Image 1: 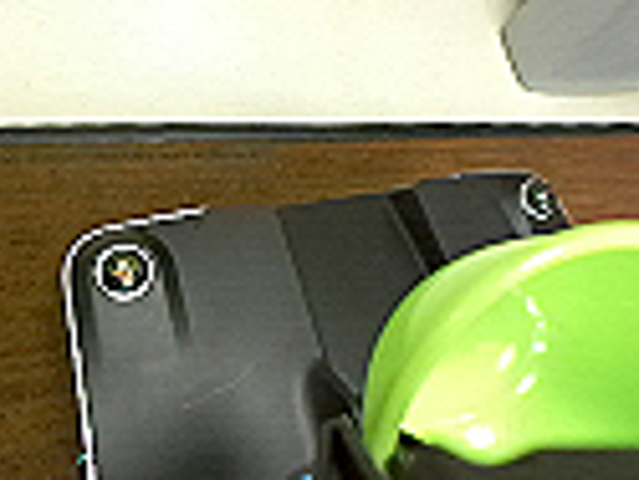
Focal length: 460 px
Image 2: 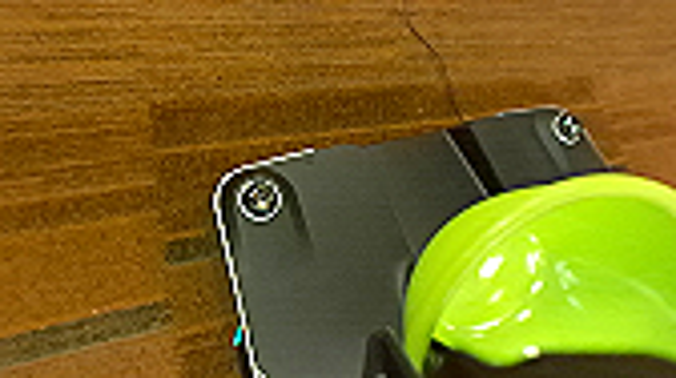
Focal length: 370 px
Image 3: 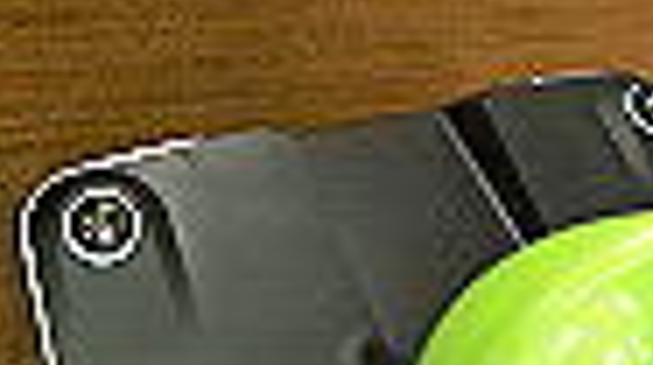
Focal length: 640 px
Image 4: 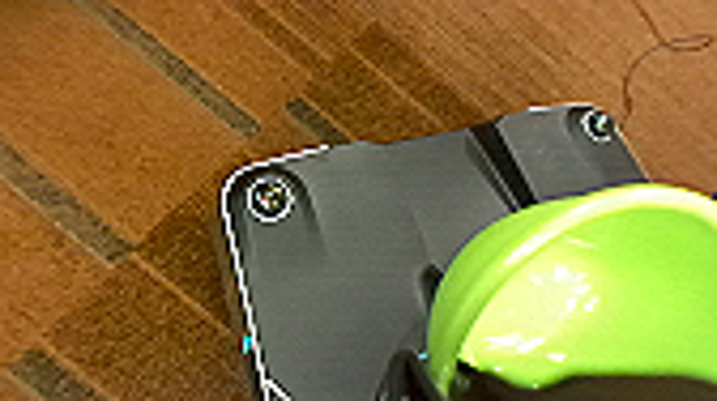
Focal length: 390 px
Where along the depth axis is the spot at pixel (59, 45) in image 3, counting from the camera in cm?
approximately 81.6 cm
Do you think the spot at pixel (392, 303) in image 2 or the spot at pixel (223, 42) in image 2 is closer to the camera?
the spot at pixel (392, 303) in image 2
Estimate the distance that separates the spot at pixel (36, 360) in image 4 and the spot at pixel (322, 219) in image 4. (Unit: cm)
approximately 51.3 cm
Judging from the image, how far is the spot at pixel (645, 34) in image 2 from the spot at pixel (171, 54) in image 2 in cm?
approximately 152.3 cm
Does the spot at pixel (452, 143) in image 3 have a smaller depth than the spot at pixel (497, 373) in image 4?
no
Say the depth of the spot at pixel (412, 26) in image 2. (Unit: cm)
approximately 101.7 cm
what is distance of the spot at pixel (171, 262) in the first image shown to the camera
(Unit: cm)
approximately 46.2 cm
